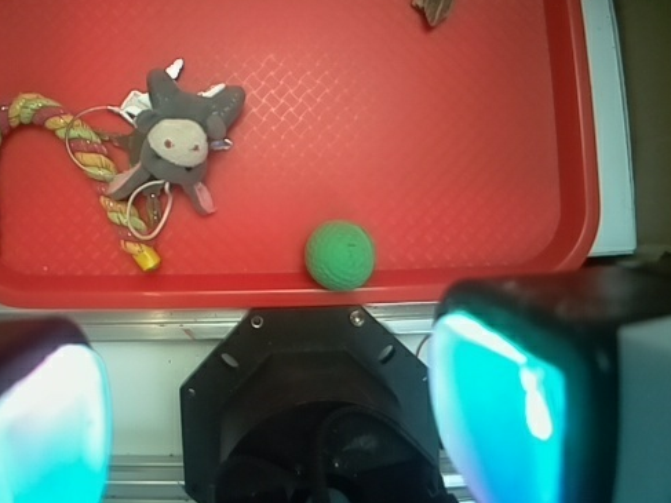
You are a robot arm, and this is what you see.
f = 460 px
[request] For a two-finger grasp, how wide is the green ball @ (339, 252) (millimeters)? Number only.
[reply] 40
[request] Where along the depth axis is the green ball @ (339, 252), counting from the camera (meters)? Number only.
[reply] 0.256
